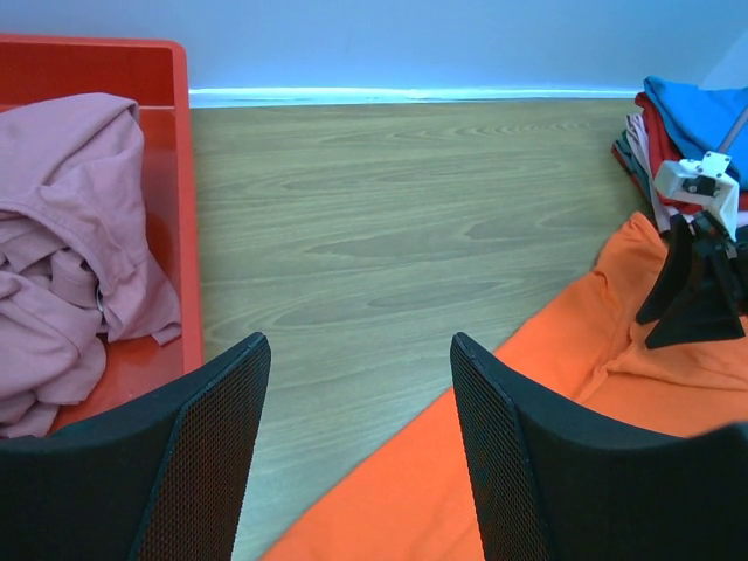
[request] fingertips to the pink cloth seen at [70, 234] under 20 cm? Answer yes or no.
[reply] No.
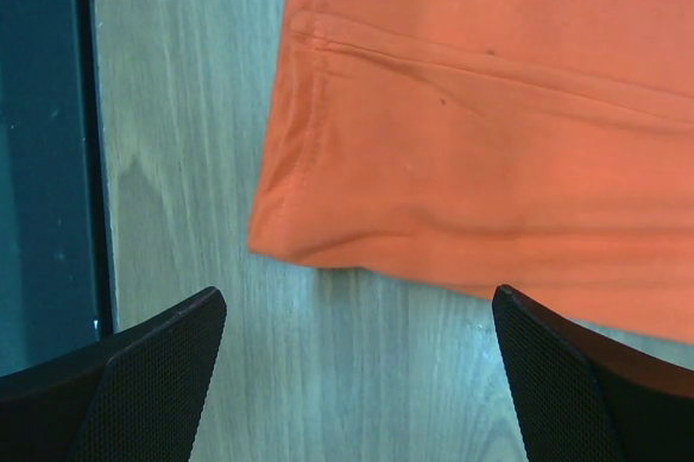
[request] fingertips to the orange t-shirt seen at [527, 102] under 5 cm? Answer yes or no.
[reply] No.
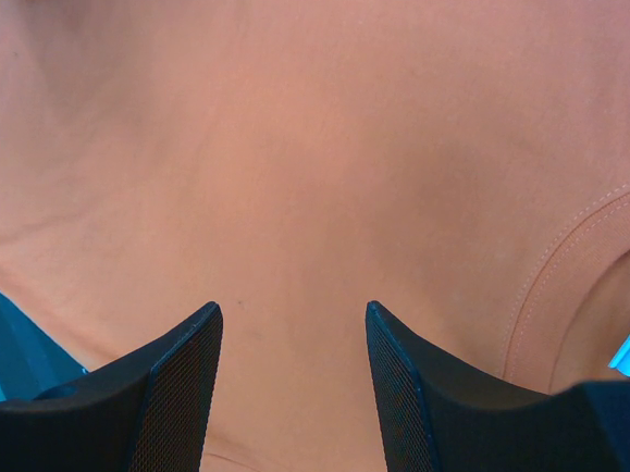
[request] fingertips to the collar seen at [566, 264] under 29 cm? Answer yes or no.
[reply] Yes.
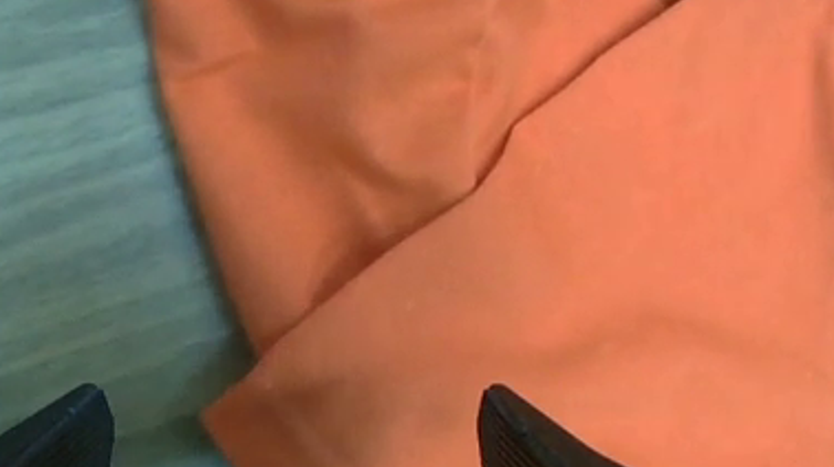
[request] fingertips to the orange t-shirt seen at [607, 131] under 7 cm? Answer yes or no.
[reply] No.
